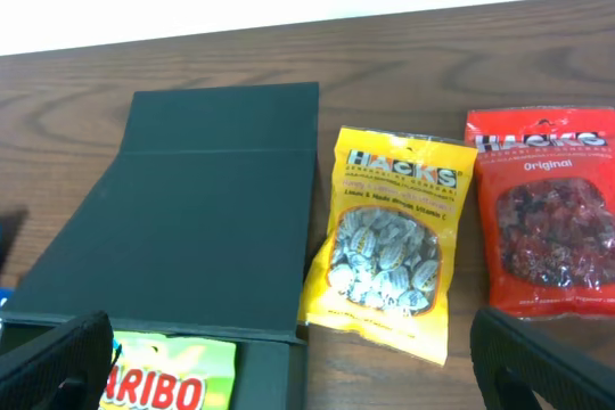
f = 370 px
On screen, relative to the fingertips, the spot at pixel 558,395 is lower.
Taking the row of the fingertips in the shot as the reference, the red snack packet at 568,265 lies above it.
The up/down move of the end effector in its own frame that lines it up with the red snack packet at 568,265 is 0.070 m down.
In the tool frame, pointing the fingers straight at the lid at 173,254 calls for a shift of 0.081 m left and 0.071 m down.
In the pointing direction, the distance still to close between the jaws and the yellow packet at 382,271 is 0.154 m.
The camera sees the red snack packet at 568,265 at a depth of 0.247 m.
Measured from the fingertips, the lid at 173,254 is 0.186 m away.
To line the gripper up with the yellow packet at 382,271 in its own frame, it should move 0.069 m right and 0.087 m down.
